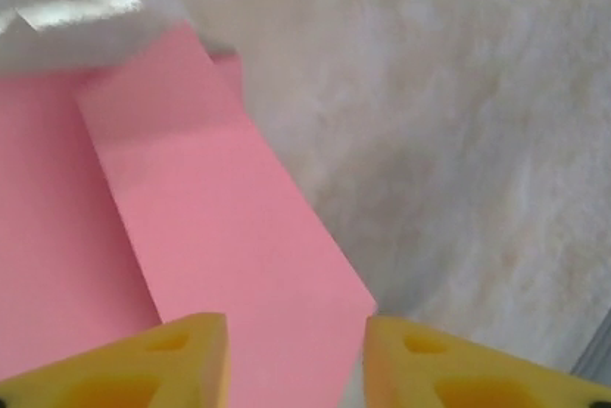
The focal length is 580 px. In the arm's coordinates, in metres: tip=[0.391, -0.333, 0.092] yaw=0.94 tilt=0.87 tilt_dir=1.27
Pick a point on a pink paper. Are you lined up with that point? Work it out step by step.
Pink paper: pixel (9, 268)
Spot straight below the gripper: (74, 228)
Gap right in the image: about -0.016 m
Gap up in the image: about -0.005 m
Image right, in the arm's axes = (cos(yaw), sin(yaw)) = (cos(0.94), sin(0.94)) = (0.590, 0.808)
Image up, in the arm's axes = (-sin(yaw), cos(yaw)) = (-0.808, 0.590)
Move = gap right * image right + gap up * image up = -0.016 * (0.590, 0.808) + (-0.005) * (-0.808, 0.590) = (-0.005, -0.016) m
Target = tip + move = (0.391, -0.333) + (-0.005, -0.016) = (0.386, -0.349) m
Length of the move = sqrt((-0.005)^2 + (-0.016)^2) = 0.017 m
Lined up (within 0.02 m)? 0.017 < 0.02, so yes
